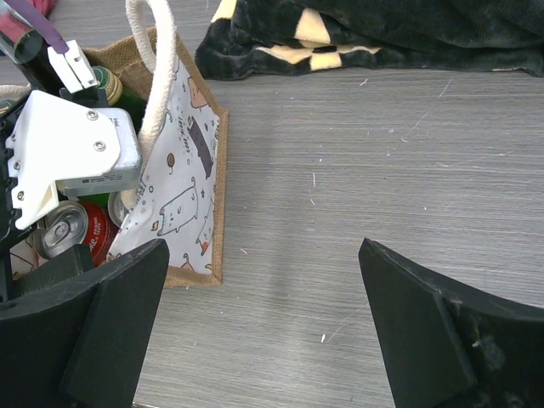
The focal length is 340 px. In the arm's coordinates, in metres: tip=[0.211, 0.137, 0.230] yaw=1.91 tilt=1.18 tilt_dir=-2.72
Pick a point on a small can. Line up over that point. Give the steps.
Small can: pixel (74, 223)
Spot straight below the gripper: (307, 283)
Offset right in the picture ≈ -0.182 m
Offset up in the picture ≈ 0.044 m
Picture right, in the arm's axes = (cos(yaw), sin(yaw)) = (cos(1.91), sin(1.91)) = (-0.333, 0.943)
Picture up, in the arm's axes = (-sin(yaw), cos(yaw)) = (-0.943, -0.333)
Move = offset right · picture right + offset up · picture up = -0.182 · (-0.333, 0.943) + 0.044 · (-0.943, -0.333) = (0.019, -0.186) m
Target = tip + move = (0.211, 0.137) + (0.019, -0.186) = (0.230, -0.049) m
Length of the move = √(0.019² + (-0.186)²) = 0.187 m
Lined up before moving (within 0.02 m)? 0.187 ≥ 0.02, so no
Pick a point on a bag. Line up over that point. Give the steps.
Bag: pixel (176, 204)
Spot straight below the gripper: (307, 283)
Offset right in the picture ≈ -0.097 m
Offset up in the picture ≈ 0.059 m
Picture right, in the arm's axes = (cos(yaw), sin(yaw)) = (cos(1.91), sin(1.91)) = (-0.333, 0.943)
Picture up, in the arm's axes = (-sin(yaw), cos(yaw)) = (-0.943, -0.333)
Move = offset right · picture right + offset up · picture up = -0.097 · (-0.333, 0.943) + 0.059 · (-0.943, -0.333) = (-0.023, -0.111) m
Target = tip + move = (0.211, 0.137) + (-0.023, -0.111) = (0.188, 0.026) m
Length of the move = √((-0.023)² + (-0.111)²) = 0.113 m
Lined up before moving (within 0.02 m)? 0.113 ≥ 0.02, so no
